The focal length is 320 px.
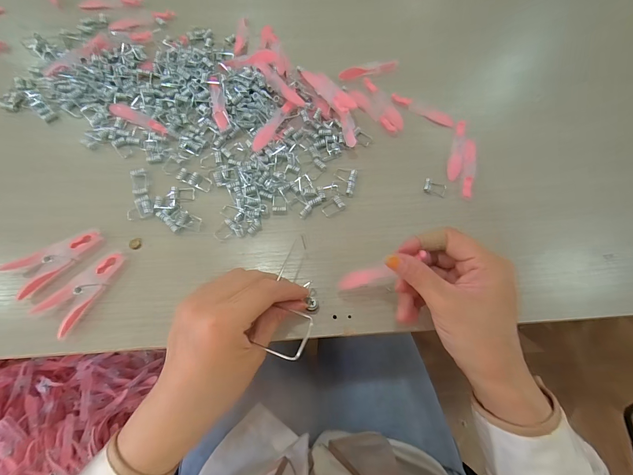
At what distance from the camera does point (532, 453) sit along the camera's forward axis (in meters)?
0.22

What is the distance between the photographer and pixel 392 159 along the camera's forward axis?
0.35 m

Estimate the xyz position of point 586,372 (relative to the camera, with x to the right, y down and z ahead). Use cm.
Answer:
(84.4, 42.3, 99.2)

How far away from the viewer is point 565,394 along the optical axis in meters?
1.00

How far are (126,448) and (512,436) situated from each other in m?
0.27

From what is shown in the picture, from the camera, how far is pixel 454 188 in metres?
0.34

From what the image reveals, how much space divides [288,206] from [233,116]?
4.92 inches

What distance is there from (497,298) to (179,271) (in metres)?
0.26

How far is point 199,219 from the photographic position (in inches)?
12.12

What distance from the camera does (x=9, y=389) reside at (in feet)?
1.90

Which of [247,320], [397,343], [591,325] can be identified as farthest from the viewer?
[591,325]

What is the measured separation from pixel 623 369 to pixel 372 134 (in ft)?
3.94

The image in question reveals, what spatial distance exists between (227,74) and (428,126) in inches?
9.42

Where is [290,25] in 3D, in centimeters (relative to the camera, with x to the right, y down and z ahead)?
(-12.3, -100.2, 150.6)

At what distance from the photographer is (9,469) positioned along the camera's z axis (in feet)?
1.60

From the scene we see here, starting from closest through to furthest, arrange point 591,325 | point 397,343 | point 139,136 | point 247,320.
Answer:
point 247,320 → point 139,136 → point 397,343 → point 591,325

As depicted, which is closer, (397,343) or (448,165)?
(448,165)

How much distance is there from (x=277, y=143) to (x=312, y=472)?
1.118ft

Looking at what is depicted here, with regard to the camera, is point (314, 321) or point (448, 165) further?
point (448, 165)

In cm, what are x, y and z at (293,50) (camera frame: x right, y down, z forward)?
(-11.5, -92.6, 157.5)

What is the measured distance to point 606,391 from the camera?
0.96 metres

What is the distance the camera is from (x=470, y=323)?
21.8 cm

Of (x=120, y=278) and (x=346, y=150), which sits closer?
(x=120, y=278)
